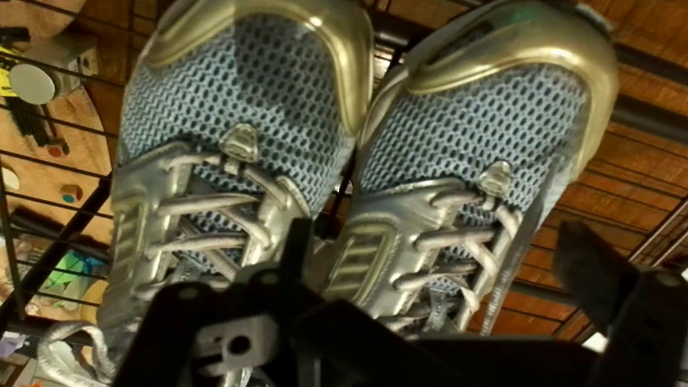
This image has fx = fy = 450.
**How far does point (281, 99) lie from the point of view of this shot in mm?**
164 millimeters

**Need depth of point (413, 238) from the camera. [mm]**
178 millimeters

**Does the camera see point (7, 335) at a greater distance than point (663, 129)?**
yes

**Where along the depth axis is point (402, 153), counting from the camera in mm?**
179 millimeters

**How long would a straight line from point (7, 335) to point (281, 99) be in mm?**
849 millimeters

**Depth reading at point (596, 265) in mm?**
133 millimeters

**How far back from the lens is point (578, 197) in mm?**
590 millimeters

